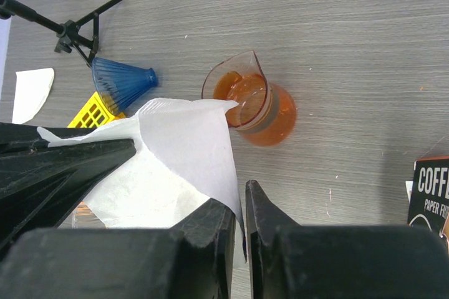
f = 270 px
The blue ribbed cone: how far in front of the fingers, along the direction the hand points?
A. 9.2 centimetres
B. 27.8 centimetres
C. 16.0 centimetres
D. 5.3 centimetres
B.
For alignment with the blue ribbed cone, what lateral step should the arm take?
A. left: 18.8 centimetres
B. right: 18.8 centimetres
A.
